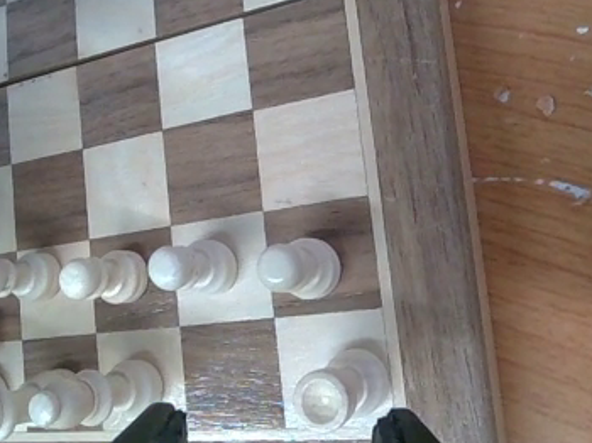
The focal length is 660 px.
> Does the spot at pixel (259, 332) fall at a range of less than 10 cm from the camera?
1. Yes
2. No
2. No
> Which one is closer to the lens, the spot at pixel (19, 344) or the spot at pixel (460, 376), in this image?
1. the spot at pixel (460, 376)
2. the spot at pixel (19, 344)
1. the spot at pixel (460, 376)
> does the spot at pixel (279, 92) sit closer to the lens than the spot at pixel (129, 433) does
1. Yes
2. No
2. No
